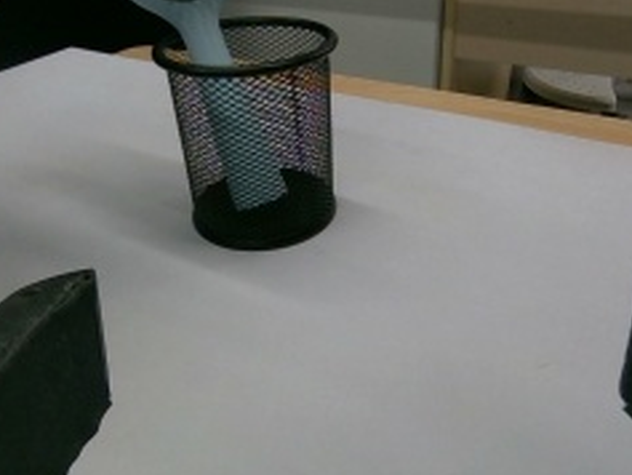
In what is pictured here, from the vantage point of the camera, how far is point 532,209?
0.33 metres

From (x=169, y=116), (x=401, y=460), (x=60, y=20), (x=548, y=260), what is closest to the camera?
(x=401, y=460)

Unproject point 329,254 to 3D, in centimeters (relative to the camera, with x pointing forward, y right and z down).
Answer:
(30.1, 0.7, 0.9)

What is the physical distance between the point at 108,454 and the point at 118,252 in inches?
5.24

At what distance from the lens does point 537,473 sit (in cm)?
18.9

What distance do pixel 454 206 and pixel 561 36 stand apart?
3.990 ft

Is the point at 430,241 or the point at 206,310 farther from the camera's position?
the point at 430,241

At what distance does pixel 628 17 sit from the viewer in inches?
49.29

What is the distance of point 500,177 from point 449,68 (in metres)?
1.25

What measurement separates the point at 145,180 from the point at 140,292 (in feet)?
0.40

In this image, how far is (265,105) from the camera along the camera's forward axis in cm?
26.5

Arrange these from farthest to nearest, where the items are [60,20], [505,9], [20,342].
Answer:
[505,9]
[60,20]
[20,342]

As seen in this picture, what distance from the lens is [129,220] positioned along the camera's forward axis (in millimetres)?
341

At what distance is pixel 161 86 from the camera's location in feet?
1.77

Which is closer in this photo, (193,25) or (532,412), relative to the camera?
(532,412)

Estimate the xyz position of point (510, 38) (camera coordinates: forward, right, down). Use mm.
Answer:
(1418, 472, -481)

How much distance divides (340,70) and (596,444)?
1575 mm

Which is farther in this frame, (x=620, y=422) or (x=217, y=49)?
(x=217, y=49)

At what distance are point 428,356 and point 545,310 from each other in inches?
2.39

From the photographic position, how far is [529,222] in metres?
0.32

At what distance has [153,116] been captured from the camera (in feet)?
1.56

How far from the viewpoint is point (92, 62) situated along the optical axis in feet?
2.02

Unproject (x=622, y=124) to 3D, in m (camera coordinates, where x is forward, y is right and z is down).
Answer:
(0.461, 0.243, -0.090)
